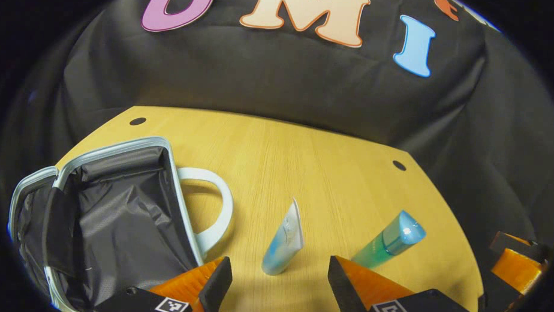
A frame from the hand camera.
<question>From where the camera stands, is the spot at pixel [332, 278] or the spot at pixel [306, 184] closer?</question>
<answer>spot at pixel [332, 278]</answer>
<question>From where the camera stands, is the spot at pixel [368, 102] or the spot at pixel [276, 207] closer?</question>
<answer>spot at pixel [276, 207]</answer>
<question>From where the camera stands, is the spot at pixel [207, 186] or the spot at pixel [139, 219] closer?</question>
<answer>spot at pixel [139, 219]</answer>
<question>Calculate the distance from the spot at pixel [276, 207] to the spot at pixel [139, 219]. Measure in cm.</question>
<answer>21.2</answer>
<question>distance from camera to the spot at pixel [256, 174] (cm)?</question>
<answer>35.1</answer>
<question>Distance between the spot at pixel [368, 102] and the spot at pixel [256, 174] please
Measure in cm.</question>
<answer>41.5</answer>
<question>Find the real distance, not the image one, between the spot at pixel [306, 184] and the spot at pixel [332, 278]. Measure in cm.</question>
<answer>24.4</answer>
